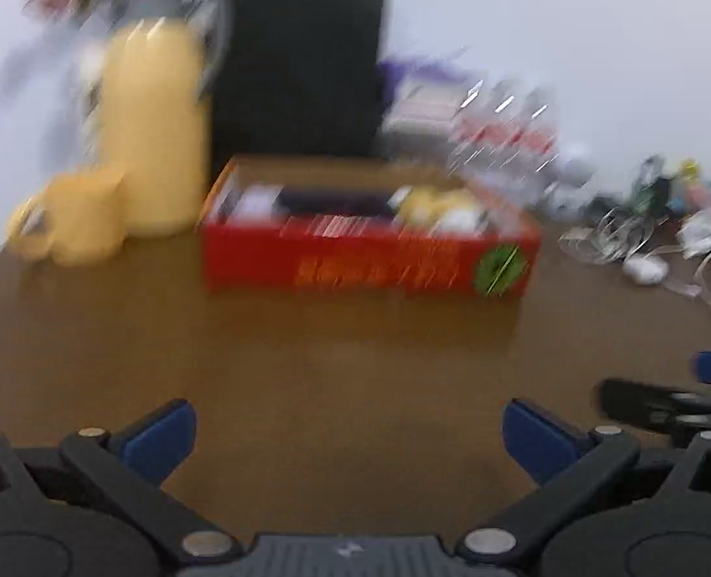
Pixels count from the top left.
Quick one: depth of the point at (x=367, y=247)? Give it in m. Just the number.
0.429
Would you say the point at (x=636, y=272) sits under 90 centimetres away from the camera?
yes
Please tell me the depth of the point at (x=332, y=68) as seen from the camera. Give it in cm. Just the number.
61.8
